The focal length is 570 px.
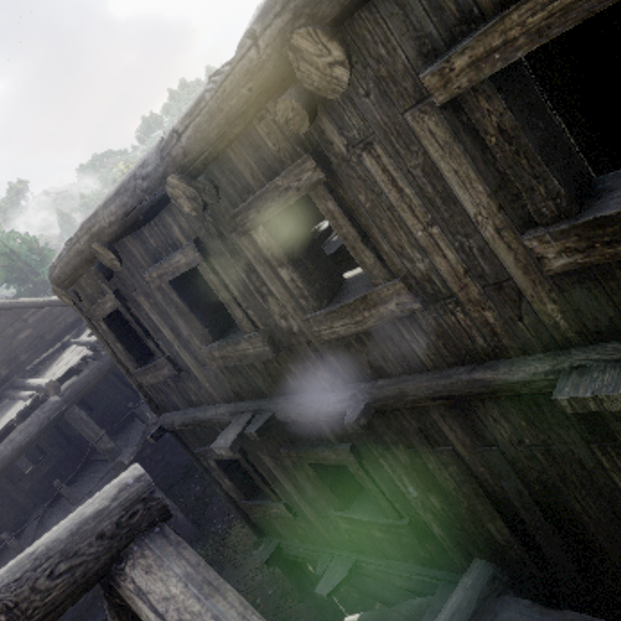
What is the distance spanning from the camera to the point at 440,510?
595 cm

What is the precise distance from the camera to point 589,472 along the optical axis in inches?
172

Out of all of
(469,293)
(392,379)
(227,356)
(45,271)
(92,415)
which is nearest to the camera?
(469,293)

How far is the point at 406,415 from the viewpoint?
528 cm

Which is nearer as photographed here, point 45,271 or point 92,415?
point 92,415

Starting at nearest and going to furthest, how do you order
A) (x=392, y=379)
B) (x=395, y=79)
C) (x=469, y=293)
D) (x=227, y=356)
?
(x=395, y=79) < (x=469, y=293) < (x=392, y=379) < (x=227, y=356)

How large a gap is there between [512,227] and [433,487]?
127 inches

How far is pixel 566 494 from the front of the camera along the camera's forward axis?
467 cm

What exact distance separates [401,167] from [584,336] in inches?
62.3

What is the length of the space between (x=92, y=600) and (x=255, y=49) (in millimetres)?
16545

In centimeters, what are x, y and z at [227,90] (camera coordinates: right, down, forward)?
(-60, -158, 406)

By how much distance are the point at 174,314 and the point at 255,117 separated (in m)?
3.42

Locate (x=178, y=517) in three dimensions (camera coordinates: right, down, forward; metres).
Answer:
(-3.56, 5.55, 15.52)

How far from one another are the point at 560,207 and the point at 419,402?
2.23m

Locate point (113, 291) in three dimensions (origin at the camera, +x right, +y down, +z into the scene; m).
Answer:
(-2.57, -0.26, 7.46)

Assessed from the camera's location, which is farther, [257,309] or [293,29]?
[257,309]

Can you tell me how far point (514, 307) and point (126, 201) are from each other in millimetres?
4029

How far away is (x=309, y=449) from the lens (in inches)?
266

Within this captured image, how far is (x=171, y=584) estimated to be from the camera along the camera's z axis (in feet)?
11.3

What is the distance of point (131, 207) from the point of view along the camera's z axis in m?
5.91

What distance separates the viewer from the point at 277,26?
3.46 metres

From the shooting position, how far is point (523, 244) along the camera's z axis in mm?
3509

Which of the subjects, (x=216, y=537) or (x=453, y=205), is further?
(x=216, y=537)
